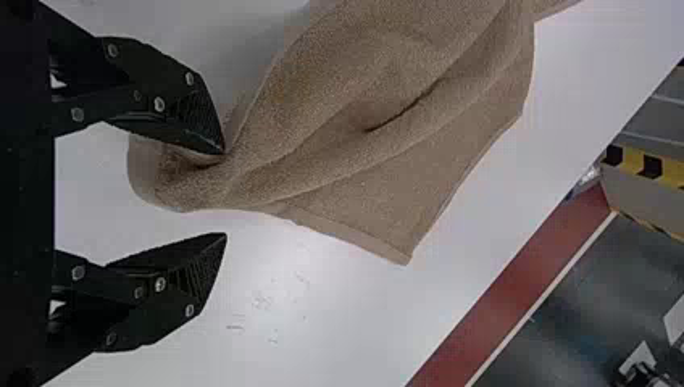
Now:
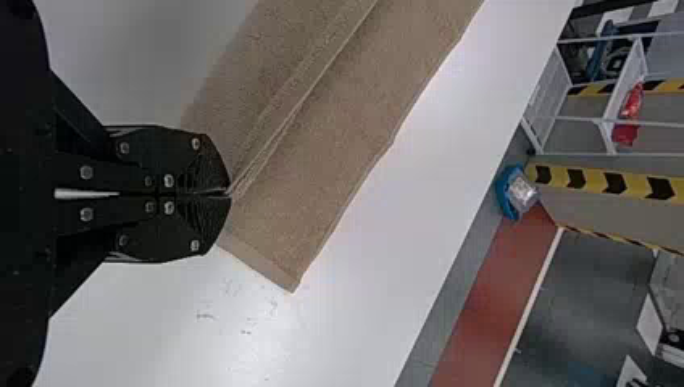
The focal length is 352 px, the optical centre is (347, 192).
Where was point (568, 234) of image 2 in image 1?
[620, 220]
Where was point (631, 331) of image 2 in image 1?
[656, 319]
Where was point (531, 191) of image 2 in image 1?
[593, 171]
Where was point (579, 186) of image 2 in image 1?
[652, 176]
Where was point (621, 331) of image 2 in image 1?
[646, 317]
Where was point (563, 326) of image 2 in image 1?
[586, 305]
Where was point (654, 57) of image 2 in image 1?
out of view
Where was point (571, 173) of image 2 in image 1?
[648, 160]
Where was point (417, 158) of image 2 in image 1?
[481, 181]
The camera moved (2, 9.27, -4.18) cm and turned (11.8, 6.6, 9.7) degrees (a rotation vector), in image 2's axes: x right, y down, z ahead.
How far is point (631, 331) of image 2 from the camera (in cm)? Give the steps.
Same point in image 1: (656, 319)
Lens distortion: small
With the camera's turn undone = (656, 319) rotated by (-11.8, -6.6, -9.7) degrees = (633, 339)
Disparity in y = 339 - 331 = 8 px, too small to triangulate
Depth by eye ≈ 486.9 cm
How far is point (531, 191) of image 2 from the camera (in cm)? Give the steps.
Same point in image 1: (593, 171)
Lens distortion: small
With the camera's turn undone = (593, 171) rotated by (-11.8, -6.6, -9.7) degrees = (536, 207)
Disparity in y = 207 - 191 = 16 px
Pixels from centre = 207 - 192 = 15 px
Depth = (focal length * move down - pixels from centre * move ahead) / disparity = (352 * 9.27 - 15 * (-4.18)) / 16 = (3263.04 - (-62.7)) / 16 = 3325.74 / 16 = 207.9 cm
